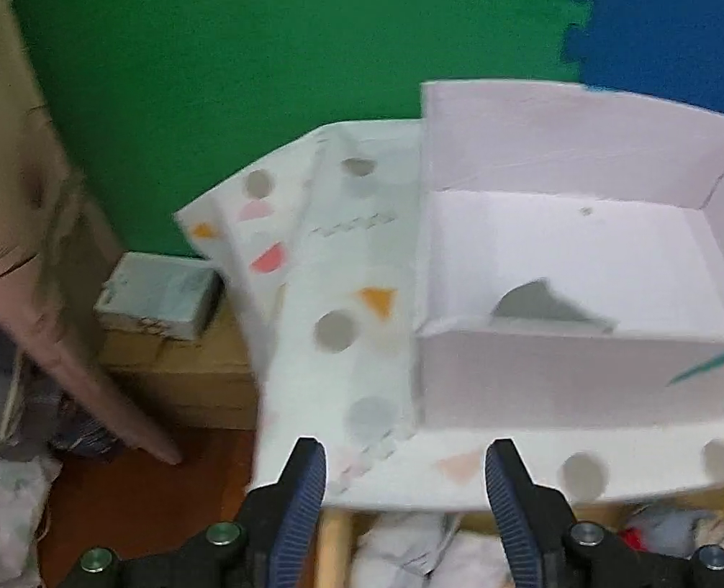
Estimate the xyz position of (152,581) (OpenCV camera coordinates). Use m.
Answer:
(-0.039, 0.050, 0.061)

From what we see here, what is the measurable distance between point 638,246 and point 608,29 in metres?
0.238

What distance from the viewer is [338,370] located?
286 millimetres

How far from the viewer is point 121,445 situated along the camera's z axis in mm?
734

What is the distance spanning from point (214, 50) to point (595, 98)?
1.267 feet

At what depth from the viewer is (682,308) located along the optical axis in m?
0.277

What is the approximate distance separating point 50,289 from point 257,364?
24.7 cm

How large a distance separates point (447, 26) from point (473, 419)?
1.224 ft

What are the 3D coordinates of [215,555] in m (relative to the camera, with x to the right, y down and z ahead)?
(-0.027, 0.045, 0.064)

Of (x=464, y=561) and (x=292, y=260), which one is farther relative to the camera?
(x=292, y=260)

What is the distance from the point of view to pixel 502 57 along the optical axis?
1.310ft

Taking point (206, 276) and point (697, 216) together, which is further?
point (206, 276)

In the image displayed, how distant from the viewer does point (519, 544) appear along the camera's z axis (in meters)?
0.072

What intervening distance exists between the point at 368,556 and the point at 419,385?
0.174 meters

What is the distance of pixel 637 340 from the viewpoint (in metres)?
0.156

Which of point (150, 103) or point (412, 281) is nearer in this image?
point (412, 281)

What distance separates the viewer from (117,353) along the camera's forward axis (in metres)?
0.589

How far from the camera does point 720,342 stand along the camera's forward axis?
148 mm

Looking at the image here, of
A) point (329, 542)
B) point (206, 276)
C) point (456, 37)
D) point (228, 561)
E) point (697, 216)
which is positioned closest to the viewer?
point (228, 561)

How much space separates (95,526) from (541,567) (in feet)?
2.941

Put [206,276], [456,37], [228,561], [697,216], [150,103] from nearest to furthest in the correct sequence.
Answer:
1. [228,561]
2. [697,216]
3. [456,37]
4. [150,103]
5. [206,276]

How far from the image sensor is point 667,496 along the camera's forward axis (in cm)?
20.3

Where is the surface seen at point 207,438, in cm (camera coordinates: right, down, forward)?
(-28.4, 25.5, 73.6)
